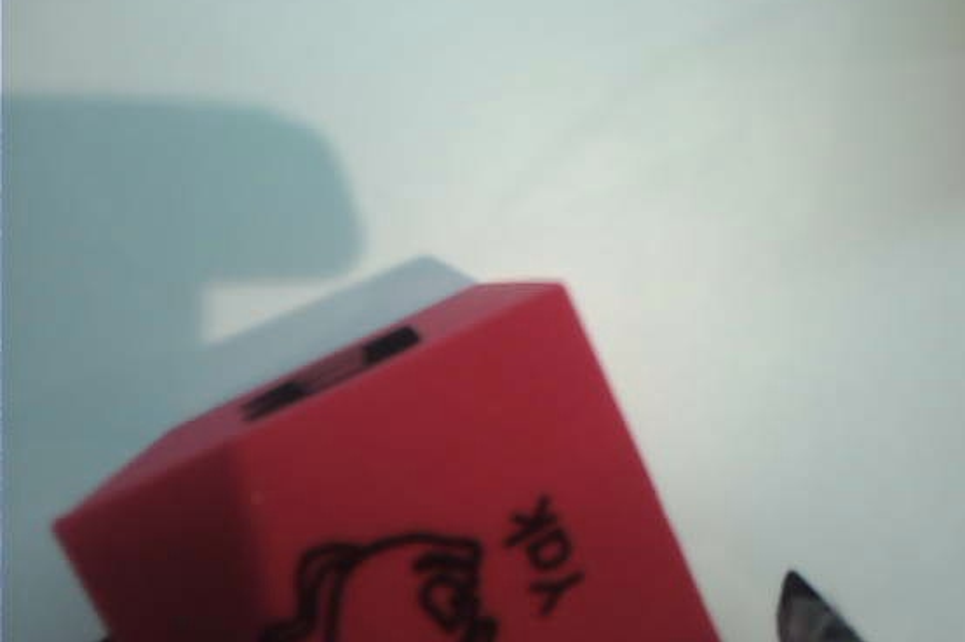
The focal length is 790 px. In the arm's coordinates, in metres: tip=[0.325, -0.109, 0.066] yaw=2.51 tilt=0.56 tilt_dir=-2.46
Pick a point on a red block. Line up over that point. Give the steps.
Red block: at (424, 517)
Where the gripper would land: (494, 600)
Gap right in the image ≈ -0.008 m
Gap up in the image ≈ 0.015 m
Image right, in the arm's axes = (cos(yaw), sin(yaw)) = (cos(2.51), sin(2.51)) = (-0.807, 0.590)
Image up, in the arm's axes = (-sin(yaw), cos(yaw)) = (-0.590, -0.807)
Move = gap right × image right + gap up × image up = -0.008 × (-0.807, 0.590) + 0.015 × (-0.590, -0.807) = (-0.002, -0.017) m
New position = tip + move = (0.325, -0.109) + (-0.002, -0.017) = (0.323, -0.126) m
Length of the move = √((-0.002)² + (-0.017)²) = 0.017 m
Lined up before moving (within 0.02 m)? 0.017 < 0.02, so yes
